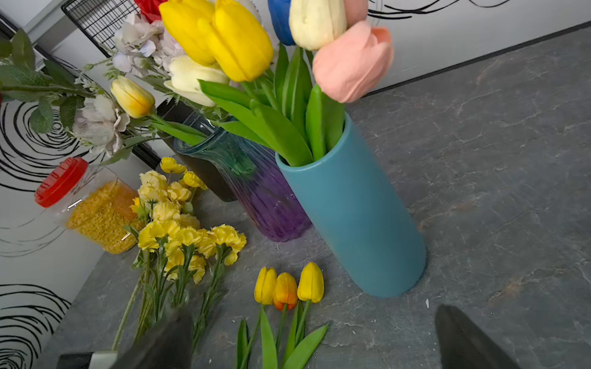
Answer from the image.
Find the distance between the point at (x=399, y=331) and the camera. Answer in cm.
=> 33.8 centimetres
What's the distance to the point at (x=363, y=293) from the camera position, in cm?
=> 38.3 centimetres
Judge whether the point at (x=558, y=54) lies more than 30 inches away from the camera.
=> No
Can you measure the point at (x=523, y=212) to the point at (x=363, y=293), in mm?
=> 207 millimetres
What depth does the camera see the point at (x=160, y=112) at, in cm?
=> 37.1 centimetres
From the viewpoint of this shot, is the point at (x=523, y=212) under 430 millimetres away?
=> Yes
